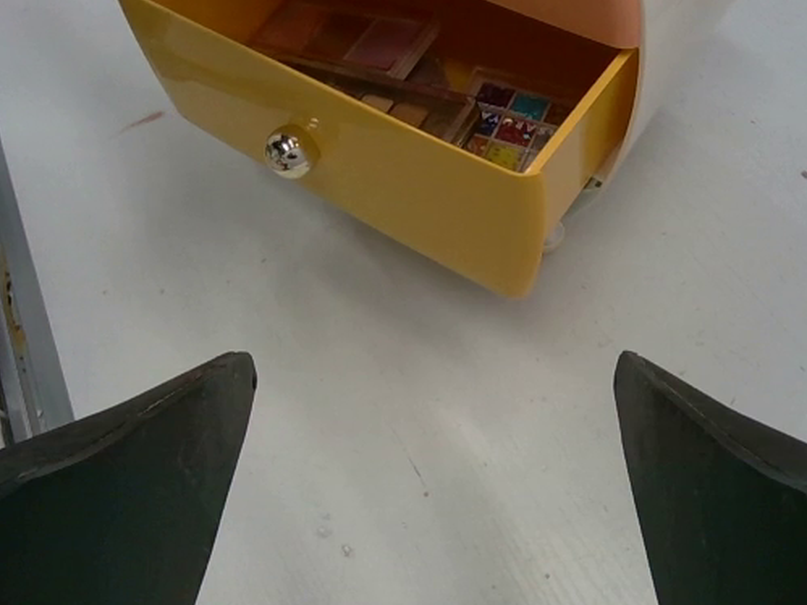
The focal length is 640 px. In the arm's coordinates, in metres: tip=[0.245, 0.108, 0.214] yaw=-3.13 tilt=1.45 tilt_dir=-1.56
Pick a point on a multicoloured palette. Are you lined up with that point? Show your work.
Multicoloured palette: at (518, 122)
Going straight down, the gripper lands at: (451, 544)
Offset right in the picture: about 0.033 m
Offset up in the picture: about 0.179 m
Picture right, in the arm's axes = (cos(yaw), sin(yaw)) = (cos(-3.13), sin(-3.13)) = (-1.000, -0.012)
Picture up, in the arm's axes = (-sin(yaw), cos(yaw)) = (0.012, -1.000)
Move = offset right * picture right + offset up * picture up = 0.033 * (-1.000, -0.012) + 0.179 * (0.012, -1.000) = (-0.031, -0.179) m
Target = tip + move = (0.245, 0.108) + (-0.031, -0.179) = (0.214, -0.071) m
Distance to move = sqrt((-0.031)^2 + (-0.179)^2) = 0.182 m
Lined up (within 0.02 m)? 0.182 >= 0.02, so no
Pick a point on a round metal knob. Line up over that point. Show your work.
Round metal knob: at (288, 160)
Going straight down, the gripper lands at: (451, 544)
Offset right in the picture: about -0.067 m
Offset up in the picture: about 0.124 m
Picture right, in the arm's axes = (cos(yaw), sin(yaw)) = (cos(-3.13), sin(-3.13)) = (-1.000, -0.012)
Picture up, in the arm's axes = (-sin(yaw), cos(yaw)) = (0.012, -1.000)
Move = offset right * picture right + offset up * picture up = -0.067 * (-1.000, -0.012) + 0.124 * (0.012, -1.000) = (0.068, -0.123) m
Target = tip + move = (0.245, 0.108) + (0.068, -0.123) = (0.313, -0.015) m
Distance to move = sqrt(0.068^2 + (-0.123)^2) = 0.141 m
Lined up before moving (within 0.02 m)? 0.141 >= 0.02, so no
